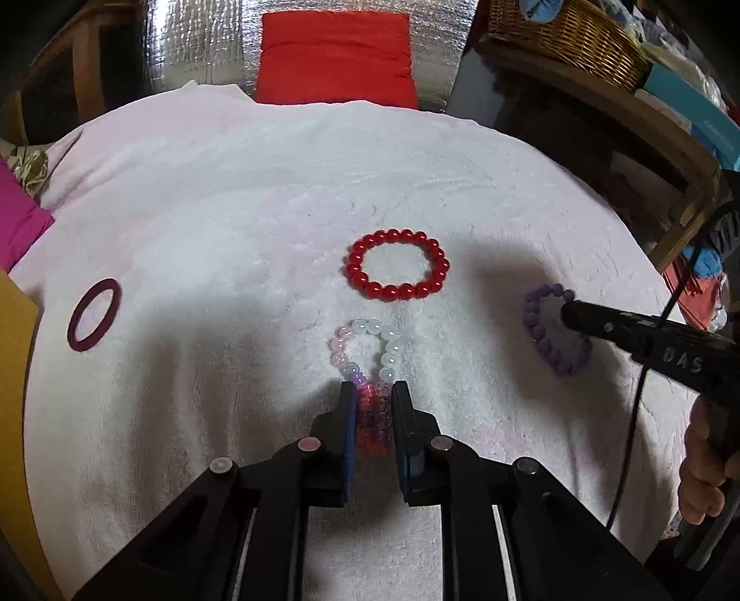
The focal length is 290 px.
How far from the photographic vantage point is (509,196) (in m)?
0.265

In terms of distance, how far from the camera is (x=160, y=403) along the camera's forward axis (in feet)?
0.359

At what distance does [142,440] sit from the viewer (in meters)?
0.096

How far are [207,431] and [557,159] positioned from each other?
1066 mm

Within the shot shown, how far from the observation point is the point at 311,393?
4.91 inches

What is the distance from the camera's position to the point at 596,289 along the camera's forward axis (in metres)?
0.209

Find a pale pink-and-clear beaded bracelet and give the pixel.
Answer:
(365, 349)

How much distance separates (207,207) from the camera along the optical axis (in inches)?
7.53

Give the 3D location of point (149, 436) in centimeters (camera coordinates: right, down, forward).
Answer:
(-10.7, 5.8, 9.8)

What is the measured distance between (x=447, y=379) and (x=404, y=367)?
0.88 inches

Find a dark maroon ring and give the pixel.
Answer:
(93, 314)

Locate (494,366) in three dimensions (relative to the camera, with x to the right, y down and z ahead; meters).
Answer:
(0.068, 0.026, 0.142)

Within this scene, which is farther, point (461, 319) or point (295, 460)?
point (461, 319)

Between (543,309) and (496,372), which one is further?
(543,309)

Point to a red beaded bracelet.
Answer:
(398,265)

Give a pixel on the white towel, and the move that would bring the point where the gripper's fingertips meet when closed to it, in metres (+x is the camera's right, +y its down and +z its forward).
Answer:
[231,207], offset (-0.108, -0.121, 0.062)

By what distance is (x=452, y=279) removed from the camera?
0.571 feet

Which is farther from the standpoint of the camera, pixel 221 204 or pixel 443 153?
pixel 443 153

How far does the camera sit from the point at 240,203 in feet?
0.643

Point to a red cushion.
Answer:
(336, 56)

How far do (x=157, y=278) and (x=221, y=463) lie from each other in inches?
5.83

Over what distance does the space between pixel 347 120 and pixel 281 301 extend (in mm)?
349

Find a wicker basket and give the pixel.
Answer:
[564, 41]
